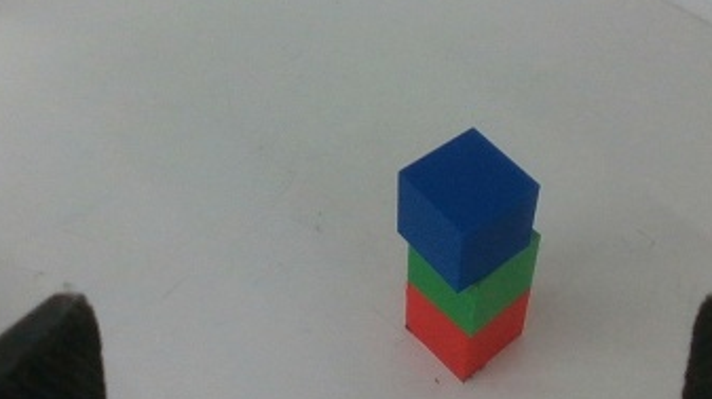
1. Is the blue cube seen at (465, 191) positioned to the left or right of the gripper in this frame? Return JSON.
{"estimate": "right"}
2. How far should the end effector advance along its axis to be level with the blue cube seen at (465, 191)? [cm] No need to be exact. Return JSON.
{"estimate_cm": 32}
